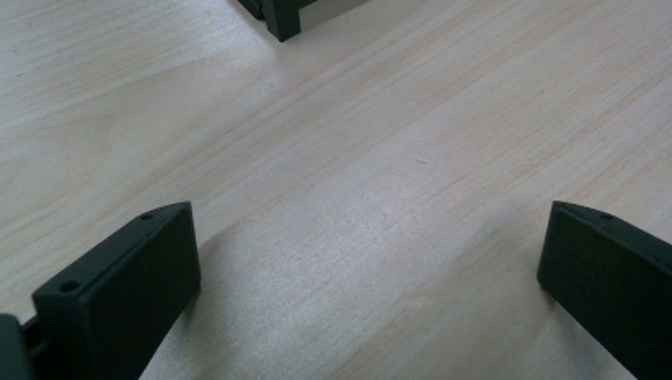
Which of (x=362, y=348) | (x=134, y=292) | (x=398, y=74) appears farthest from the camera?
(x=398, y=74)

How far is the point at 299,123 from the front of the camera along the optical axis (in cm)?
15.6

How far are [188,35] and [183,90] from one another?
0.040m

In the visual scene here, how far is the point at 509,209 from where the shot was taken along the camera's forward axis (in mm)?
142

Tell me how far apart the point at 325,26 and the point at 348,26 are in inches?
0.47

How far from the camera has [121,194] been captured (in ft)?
0.461

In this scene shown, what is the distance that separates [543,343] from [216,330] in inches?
4.41

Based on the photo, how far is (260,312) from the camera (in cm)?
12.5

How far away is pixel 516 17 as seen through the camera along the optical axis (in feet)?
0.630

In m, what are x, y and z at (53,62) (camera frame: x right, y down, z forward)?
(-0.142, -0.064, 0.175)

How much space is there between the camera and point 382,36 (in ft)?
0.596

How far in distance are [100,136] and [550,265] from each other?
0.179 meters

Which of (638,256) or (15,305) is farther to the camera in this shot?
(15,305)

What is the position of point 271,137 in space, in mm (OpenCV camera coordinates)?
(-28, -22, 152)

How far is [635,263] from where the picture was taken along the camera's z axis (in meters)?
0.071

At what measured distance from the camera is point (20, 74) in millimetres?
171

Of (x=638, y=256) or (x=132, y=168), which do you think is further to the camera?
(x=132, y=168)

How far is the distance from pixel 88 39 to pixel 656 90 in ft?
0.927

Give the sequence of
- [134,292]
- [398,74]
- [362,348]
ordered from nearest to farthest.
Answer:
1. [134,292]
2. [362,348]
3. [398,74]

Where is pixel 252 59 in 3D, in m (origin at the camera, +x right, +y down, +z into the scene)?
(-0.042, -0.065, 0.176)

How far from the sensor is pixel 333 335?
12.2 centimetres

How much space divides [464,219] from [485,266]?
2.0 cm
